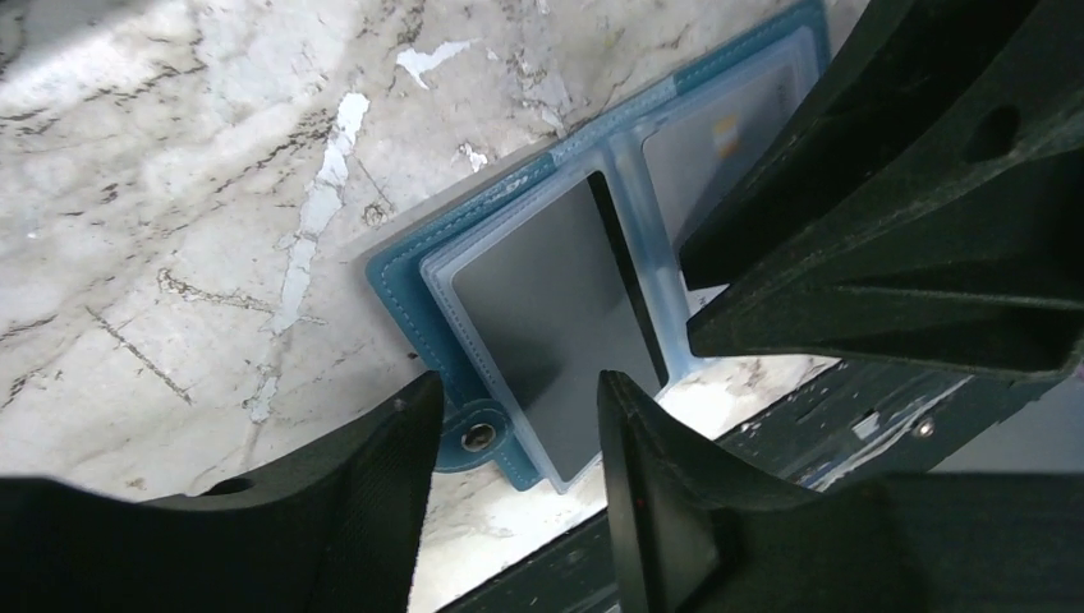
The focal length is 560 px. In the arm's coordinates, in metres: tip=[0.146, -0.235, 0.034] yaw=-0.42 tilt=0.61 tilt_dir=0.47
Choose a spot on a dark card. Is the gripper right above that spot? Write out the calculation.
Dark card: at (550, 326)
Going straight down, the gripper lands at: (504, 363)
Gap right in the image ≈ 0.015 m
Gap up in the image ≈ 0.009 m
Image right, in the arm's axes = (cos(yaw), sin(yaw)) = (cos(-0.42), sin(-0.42)) = (0.913, -0.408)
Image up, in the arm's axes = (-sin(yaw), cos(yaw)) = (0.408, 0.913)
Move = gap right × image right + gap up × image up = 0.015 × (0.913, -0.408) + 0.009 × (0.408, 0.913) = (0.017, 0.002) m
Target = tip + move = (0.146, -0.235) + (0.017, 0.002) = (0.163, -0.233) m
Length of the move = √(0.017² + 0.002²) = 0.017 m
Lined up (within 0.02 m)? 0.017 < 0.02, so yes
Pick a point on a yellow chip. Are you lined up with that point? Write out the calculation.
Yellow chip: at (724, 146)
Going straight down, the gripper lands at: (504, 363)
Gap right in the image ≈ 0.072 m
Gap up in the image ≈ 0.057 m
Image right, in the arm's axes = (cos(yaw), sin(yaw)) = (cos(-0.42), sin(-0.42)) = (0.913, -0.408)
Image up, in the arm's axes = (-sin(yaw), cos(yaw)) = (0.408, 0.913)
Move = gap right × image right + gap up × image up = 0.072 × (0.913, -0.408) + 0.057 × (0.408, 0.913) = (0.089, 0.023) m
Target = tip + move = (0.146, -0.235) + (0.089, 0.023) = (0.235, -0.212) m
Length of the move = √(0.089² + 0.023²) = 0.092 m
Lined up (within 0.02 m)? 0.092 ≥ 0.02, so no
